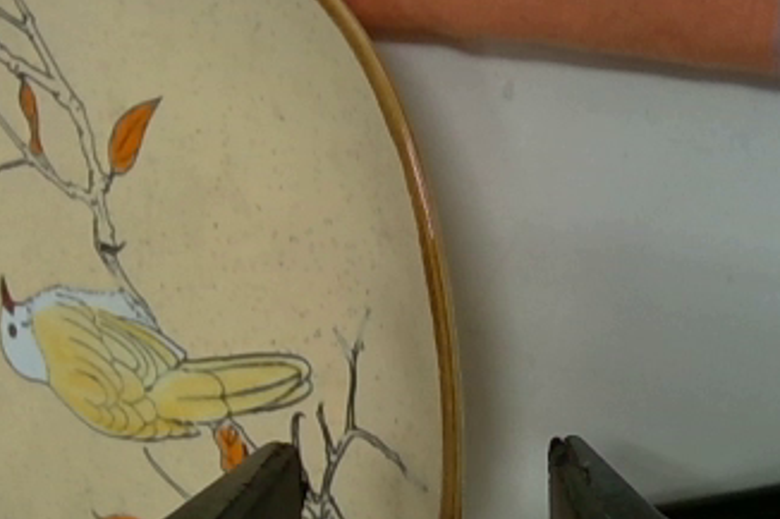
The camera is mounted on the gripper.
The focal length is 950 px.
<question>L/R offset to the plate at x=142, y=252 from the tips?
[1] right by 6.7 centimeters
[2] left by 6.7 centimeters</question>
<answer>2</answer>
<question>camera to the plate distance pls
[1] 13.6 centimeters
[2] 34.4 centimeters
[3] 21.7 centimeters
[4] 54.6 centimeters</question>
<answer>3</answer>
